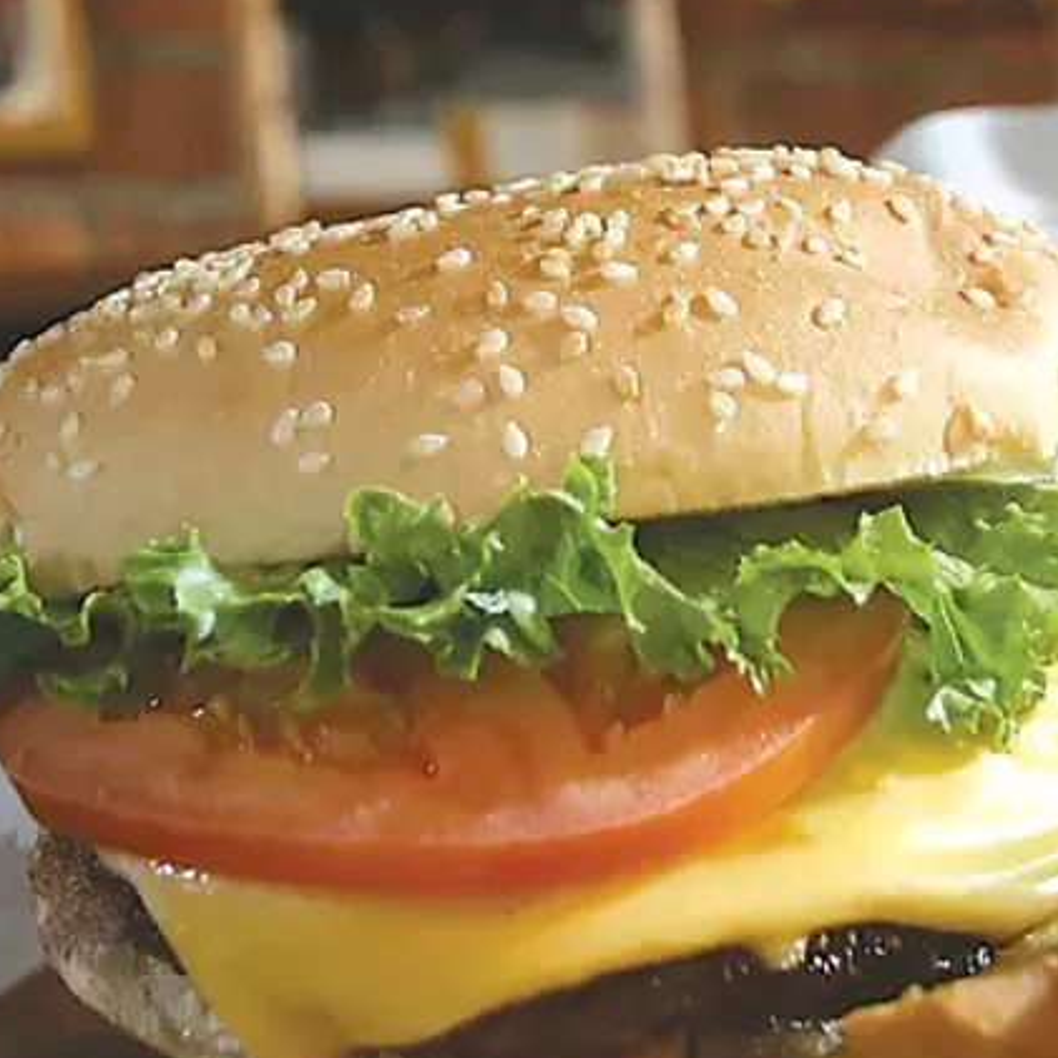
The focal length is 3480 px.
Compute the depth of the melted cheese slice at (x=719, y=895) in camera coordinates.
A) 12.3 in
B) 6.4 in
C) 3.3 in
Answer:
A
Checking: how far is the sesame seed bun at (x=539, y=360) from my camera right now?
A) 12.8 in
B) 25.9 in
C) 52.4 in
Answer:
A
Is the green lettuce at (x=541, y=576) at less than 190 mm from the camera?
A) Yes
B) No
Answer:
B
